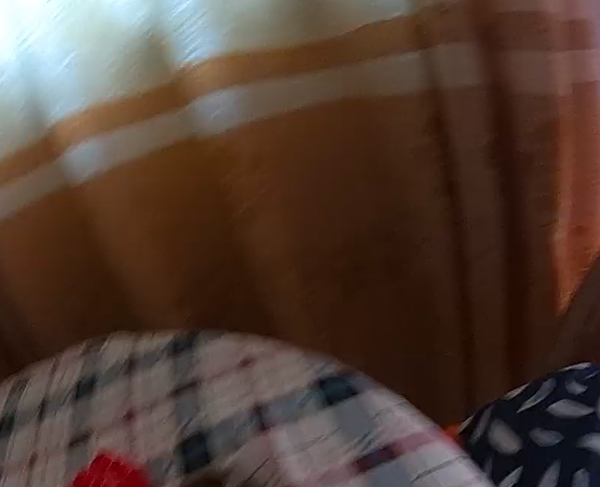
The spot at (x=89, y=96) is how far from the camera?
Around 40.2cm.

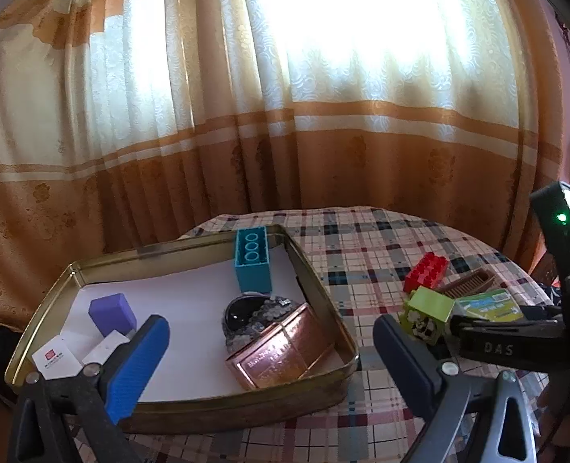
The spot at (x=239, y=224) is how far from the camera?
Around 40.2cm.

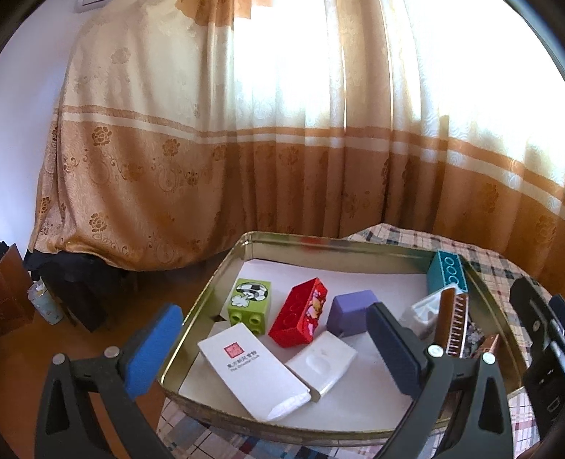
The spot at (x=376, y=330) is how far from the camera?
Around 9.0cm.

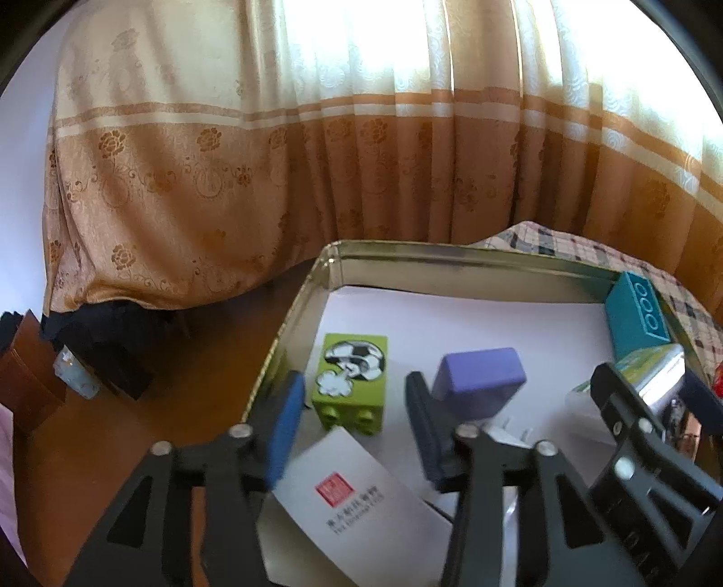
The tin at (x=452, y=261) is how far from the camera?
Around 17.6cm.

